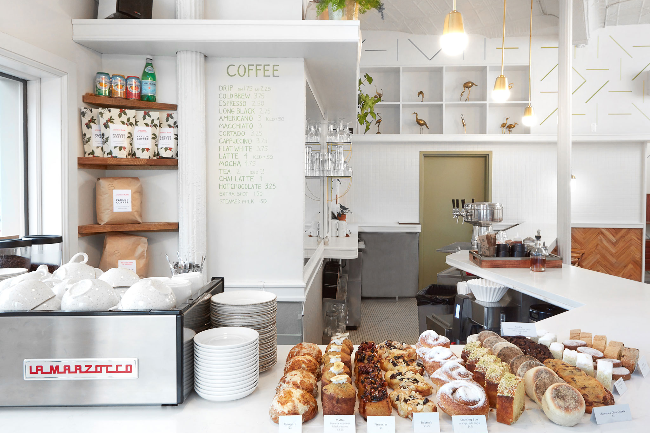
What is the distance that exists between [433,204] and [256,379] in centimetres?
585

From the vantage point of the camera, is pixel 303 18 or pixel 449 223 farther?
pixel 449 223

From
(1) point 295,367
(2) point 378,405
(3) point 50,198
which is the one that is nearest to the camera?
(2) point 378,405

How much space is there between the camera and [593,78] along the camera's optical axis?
6380 mm

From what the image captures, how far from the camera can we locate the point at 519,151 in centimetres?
641

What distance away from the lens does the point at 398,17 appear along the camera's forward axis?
19.4 feet

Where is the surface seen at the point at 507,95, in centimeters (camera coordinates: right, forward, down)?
(196, 453, -129)

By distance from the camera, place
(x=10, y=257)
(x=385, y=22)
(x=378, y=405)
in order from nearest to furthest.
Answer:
1. (x=378, y=405)
2. (x=10, y=257)
3. (x=385, y=22)

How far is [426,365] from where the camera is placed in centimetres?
121

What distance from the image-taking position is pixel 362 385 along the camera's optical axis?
1.06 m

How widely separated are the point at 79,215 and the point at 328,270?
2585mm

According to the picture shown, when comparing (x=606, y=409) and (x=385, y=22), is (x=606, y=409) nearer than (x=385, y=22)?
Yes

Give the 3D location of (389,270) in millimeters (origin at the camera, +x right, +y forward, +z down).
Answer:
(935, 6106, 779)

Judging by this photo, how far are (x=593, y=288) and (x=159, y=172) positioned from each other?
8.86ft

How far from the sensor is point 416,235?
6.07 m

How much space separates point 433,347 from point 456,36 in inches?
80.9

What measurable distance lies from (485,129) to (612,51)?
2268 mm

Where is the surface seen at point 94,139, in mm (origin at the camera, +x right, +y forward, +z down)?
(-1362, 2497, -457)

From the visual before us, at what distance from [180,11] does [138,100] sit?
23.1 inches

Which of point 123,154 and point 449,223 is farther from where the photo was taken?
point 449,223

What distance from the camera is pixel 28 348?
102cm

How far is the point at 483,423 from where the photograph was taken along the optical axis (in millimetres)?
939

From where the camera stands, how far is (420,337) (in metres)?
1.37
